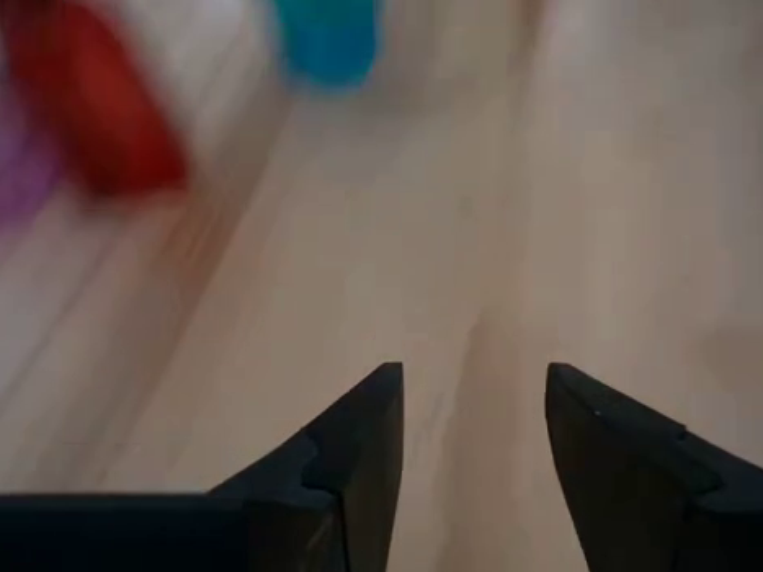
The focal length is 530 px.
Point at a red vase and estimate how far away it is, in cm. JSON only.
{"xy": [74, 72], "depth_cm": 19.0}
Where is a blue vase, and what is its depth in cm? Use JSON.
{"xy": [327, 26], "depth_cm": 24.9}
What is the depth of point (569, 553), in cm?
17.0
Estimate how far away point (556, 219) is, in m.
0.249
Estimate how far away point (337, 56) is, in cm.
26.3
